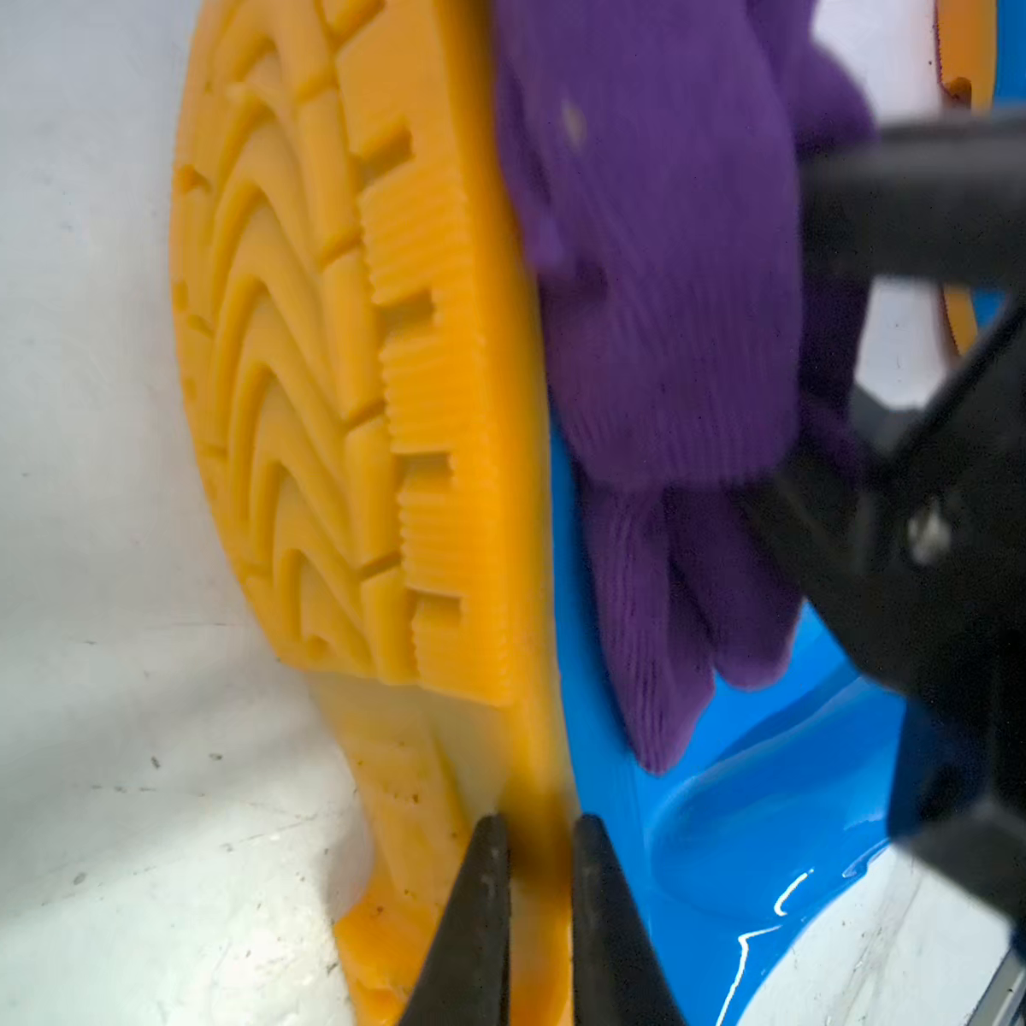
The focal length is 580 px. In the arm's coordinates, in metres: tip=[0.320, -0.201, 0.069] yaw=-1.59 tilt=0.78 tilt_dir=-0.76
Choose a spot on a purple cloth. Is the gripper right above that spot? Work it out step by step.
Purple cloth: at (654, 266)
Going straight down, the gripper lands at: (518, 838)
Gap right in the image ≈ -0.009 m (measured in the arm's xy plane; from this camera angle, the point appears right of the landing spot)
Gap up in the image ≈ 0.072 m
Image right, in the arm's axes = (cos(yaw), sin(yaw)) = (cos(-1.59), sin(-1.59)) = (-0.019, -1.000)
Image up, in the arm's axes = (-sin(yaw), cos(yaw)) = (1.000, -0.019)
Move = gap right × image right + gap up × image up = -0.009 × (-0.019, -1.000) + 0.072 × (1.000, -0.019) = (0.072, 0.008) m
Goal = tip + move = (0.320, -0.201) + (0.072, 0.008) = (0.392, -0.193) m
Length of the move = √(0.072² + 0.008²) = 0.072 m
Lined up (within 0.02 m)? 0.072 ≥ 0.02, so no
